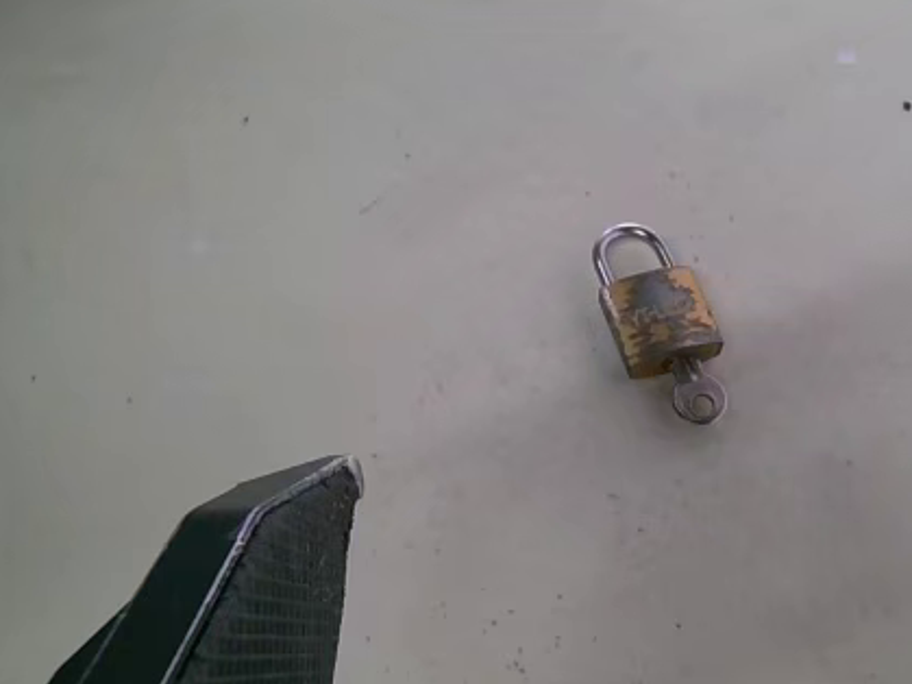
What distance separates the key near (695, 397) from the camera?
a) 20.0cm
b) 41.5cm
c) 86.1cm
a)
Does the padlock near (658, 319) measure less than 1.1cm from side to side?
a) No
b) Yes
a)
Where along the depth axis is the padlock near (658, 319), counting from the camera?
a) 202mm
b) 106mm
a)
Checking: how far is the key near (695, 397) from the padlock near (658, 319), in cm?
2.1cm
